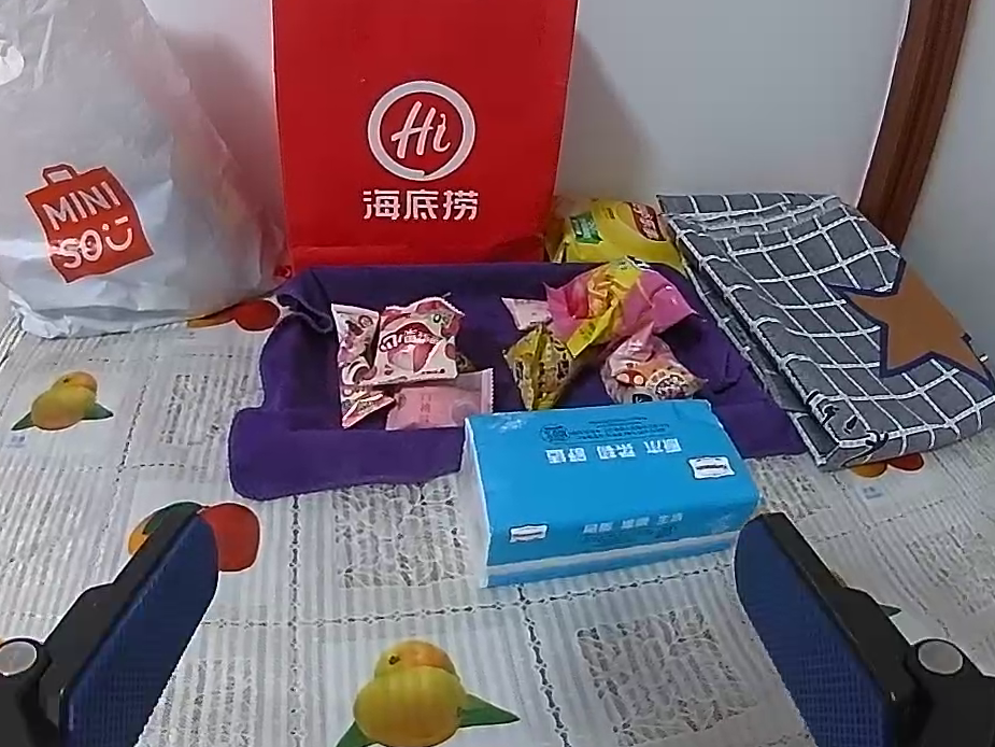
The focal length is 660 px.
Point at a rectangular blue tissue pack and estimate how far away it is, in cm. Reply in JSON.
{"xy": [563, 491], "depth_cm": 33.3}
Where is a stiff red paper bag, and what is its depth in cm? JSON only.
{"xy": [420, 93], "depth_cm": 48.5}
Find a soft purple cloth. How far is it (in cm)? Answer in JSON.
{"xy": [287, 442], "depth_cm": 38.2}
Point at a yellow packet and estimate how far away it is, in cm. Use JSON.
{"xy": [605, 229], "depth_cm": 62.0}
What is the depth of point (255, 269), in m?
0.559
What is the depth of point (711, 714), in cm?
27.5
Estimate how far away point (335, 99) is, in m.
0.479
